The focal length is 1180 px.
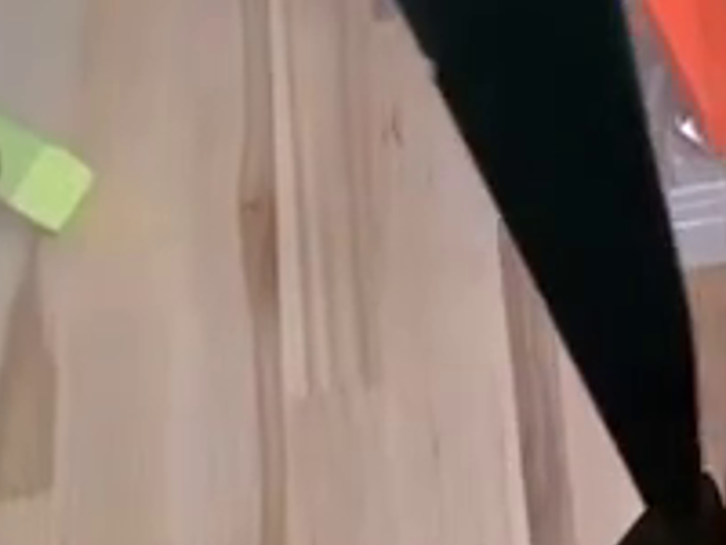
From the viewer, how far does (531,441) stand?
0.42 meters

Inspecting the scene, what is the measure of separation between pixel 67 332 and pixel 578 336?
0.46 m

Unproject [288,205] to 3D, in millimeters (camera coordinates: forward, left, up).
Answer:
(493, 26, 26)

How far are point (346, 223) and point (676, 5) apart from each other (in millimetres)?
154

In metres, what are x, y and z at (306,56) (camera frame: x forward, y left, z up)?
(0.514, 0.020, 0.089)

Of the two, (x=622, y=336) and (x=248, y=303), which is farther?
(x=248, y=303)

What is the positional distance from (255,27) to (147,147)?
0.07 metres

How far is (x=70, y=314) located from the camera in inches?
20.29

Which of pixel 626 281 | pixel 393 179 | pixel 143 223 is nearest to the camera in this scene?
pixel 626 281

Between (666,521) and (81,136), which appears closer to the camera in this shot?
(666,521)

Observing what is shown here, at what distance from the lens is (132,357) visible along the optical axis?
1.630ft

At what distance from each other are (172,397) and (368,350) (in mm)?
79

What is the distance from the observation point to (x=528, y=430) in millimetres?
421

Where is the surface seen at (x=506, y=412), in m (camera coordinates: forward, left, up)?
(0.427, -0.052, -0.050)

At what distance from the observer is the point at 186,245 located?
0.51 meters

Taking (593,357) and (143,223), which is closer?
(593,357)

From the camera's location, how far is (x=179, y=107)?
0.53m

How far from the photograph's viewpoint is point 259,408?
1.532 ft

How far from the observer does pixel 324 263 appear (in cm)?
47.7

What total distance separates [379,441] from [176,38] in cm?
20.6

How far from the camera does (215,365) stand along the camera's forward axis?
481 mm

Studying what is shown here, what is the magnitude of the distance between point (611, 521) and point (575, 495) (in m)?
0.02

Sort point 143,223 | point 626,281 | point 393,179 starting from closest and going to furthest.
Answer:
point 626,281 → point 393,179 → point 143,223
